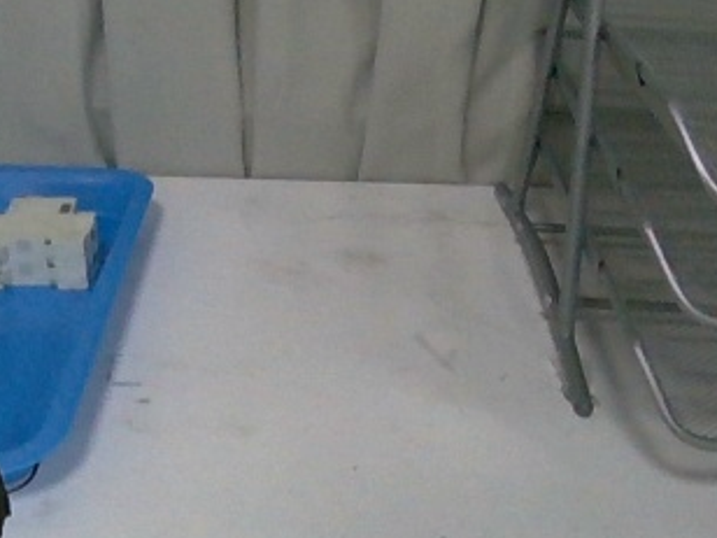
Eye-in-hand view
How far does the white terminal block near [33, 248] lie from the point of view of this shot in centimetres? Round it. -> around 59 centimetres
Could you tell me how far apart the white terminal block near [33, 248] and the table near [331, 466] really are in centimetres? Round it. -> around 25 centimetres
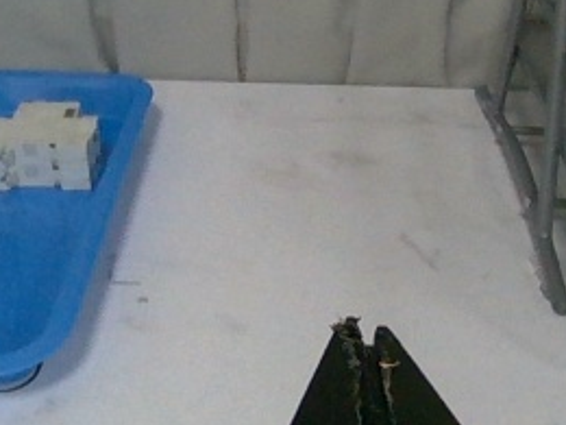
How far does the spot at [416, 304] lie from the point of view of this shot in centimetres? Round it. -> around 52 centimetres
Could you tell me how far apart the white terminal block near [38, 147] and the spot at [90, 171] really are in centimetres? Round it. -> around 4 centimetres
